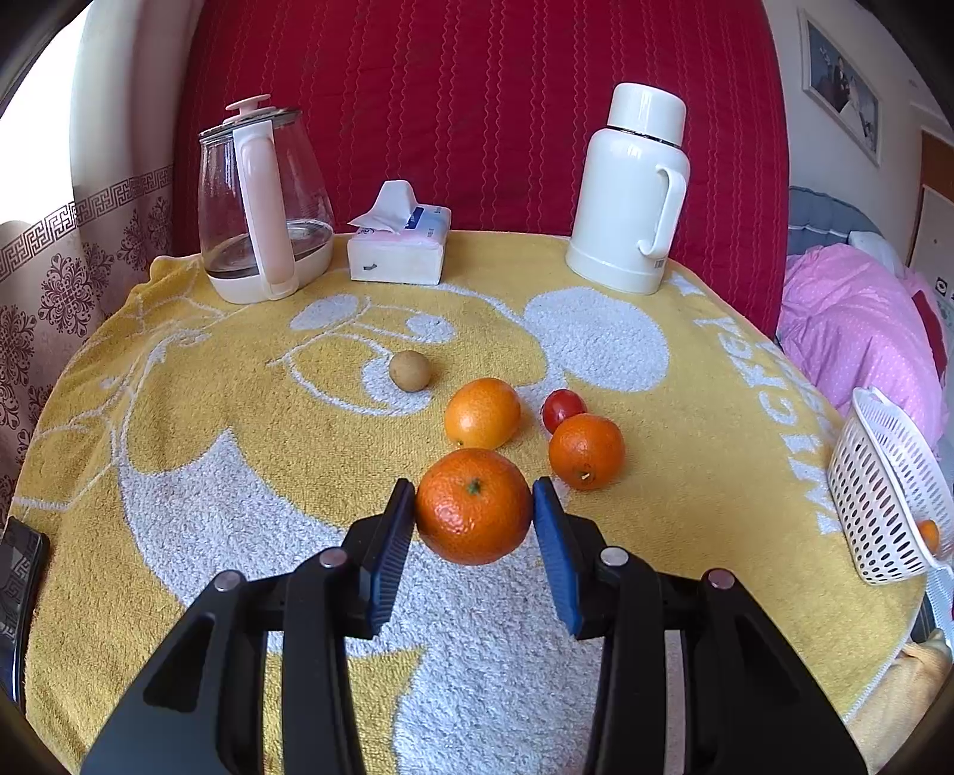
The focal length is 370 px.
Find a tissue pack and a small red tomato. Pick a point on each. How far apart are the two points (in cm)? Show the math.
Tissue pack: pixel (399, 240), depth ≈ 32.0 cm
Small red tomato: pixel (561, 405), depth ≈ 20.6 cm
Offset across the image ≈ 19.2 cm
Depth offset = 32.0 − 20.6 = 11.4 cm
Straight-line distance = √(offset across the image² + depth offset²) = √(19.2² + 11.4²) = 22.3 cm
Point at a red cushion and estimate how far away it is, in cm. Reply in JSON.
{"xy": [478, 101], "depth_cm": 59.6}
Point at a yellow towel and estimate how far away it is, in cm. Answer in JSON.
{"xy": [207, 434], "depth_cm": 18.7}
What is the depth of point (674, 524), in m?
0.171
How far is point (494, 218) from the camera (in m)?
0.720
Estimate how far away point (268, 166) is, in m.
0.200
